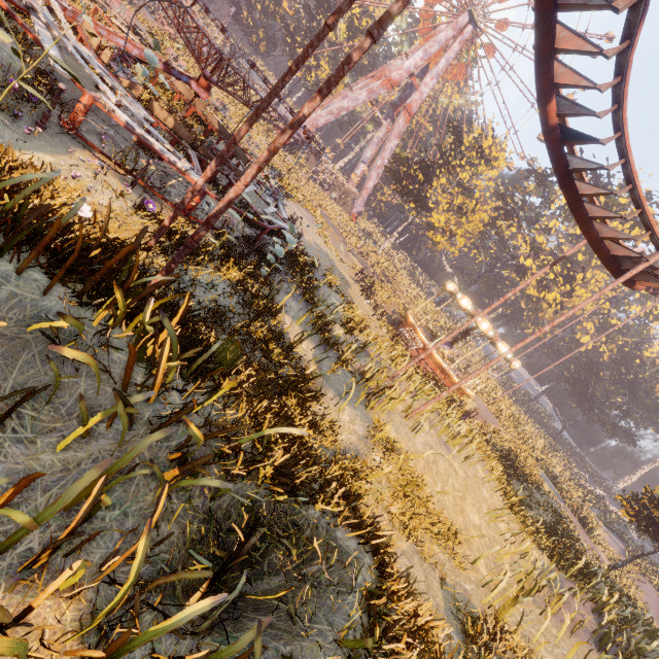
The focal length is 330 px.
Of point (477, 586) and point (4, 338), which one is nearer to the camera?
point (4, 338)

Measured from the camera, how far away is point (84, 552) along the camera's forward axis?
103 inches

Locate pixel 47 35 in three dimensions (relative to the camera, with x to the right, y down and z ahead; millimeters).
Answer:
(-6958, -7263, 8141)

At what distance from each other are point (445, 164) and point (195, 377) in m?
44.4

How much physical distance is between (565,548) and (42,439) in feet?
66.2

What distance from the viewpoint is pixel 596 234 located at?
1020 cm

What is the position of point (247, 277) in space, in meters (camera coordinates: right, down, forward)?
(-2.55, -1.62, 10.27)

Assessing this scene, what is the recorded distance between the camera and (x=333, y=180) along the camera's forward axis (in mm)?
50000

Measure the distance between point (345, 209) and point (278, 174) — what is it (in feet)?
123

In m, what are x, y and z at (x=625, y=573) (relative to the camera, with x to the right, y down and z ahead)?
(20.61, 16.95, 22.94)

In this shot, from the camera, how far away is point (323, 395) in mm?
9984

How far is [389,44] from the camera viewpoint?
230ft

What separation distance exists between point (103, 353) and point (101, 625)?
2400mm

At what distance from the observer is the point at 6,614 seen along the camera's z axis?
1557mm

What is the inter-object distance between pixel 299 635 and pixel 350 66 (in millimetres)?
6739

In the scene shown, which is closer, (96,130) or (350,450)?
(350,450)

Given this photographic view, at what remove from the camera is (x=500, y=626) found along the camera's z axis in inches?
304

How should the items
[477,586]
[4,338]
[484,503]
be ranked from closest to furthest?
[4,338] < [477,586] < [484,503]

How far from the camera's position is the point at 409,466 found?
10.0m

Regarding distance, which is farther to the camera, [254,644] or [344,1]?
[344,1]

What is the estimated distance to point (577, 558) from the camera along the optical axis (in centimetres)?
1438

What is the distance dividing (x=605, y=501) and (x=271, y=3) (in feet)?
273

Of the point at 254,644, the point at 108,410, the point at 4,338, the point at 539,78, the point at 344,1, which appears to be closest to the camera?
the point at 254,644
